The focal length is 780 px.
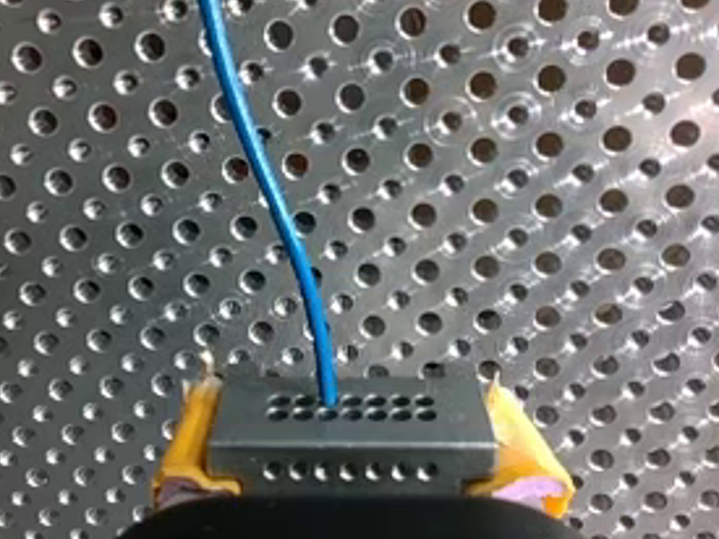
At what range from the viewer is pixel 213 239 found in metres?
0.27

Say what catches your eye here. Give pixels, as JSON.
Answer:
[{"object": "single blue cable", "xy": [267, 187]}]

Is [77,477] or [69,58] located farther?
[77,477]

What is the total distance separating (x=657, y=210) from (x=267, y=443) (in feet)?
0.59

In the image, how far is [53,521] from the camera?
0.32 m

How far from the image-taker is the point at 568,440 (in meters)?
0.29

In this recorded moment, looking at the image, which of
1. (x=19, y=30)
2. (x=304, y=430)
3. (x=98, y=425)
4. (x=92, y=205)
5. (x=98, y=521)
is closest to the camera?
(x=304, y=430)

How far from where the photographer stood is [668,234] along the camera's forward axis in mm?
259

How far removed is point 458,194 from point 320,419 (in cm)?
14.6

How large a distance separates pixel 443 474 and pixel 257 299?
0.16 meters

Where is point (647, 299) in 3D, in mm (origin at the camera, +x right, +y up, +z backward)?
(97, -10, -268)

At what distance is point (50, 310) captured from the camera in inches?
11.09

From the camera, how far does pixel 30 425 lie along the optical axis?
0.30m

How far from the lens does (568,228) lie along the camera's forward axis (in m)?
0.26

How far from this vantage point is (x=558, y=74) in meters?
0.24

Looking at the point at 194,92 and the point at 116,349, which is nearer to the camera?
the point at 194,92

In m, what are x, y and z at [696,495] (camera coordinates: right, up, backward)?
(0.127, -0.085, -0.298)

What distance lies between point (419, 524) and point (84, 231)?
211 millimetres
